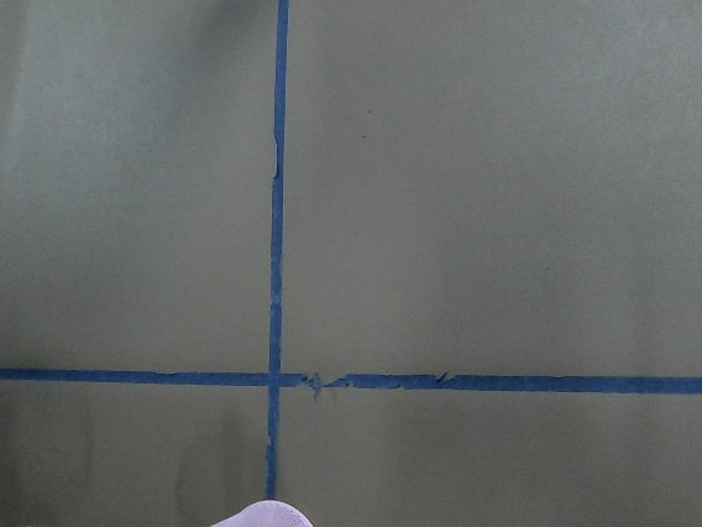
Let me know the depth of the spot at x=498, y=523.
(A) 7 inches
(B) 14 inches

B

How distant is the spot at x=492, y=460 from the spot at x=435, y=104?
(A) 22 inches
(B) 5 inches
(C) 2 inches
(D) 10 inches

D

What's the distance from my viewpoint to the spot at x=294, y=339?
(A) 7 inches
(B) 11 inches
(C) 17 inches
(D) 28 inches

C

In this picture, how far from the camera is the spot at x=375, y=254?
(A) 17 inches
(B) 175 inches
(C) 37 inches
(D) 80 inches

A

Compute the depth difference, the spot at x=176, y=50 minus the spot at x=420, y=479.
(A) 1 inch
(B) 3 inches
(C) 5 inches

C

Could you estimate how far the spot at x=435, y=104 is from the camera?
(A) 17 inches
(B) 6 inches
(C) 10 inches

A

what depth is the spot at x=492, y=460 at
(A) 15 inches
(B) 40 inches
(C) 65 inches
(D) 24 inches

A

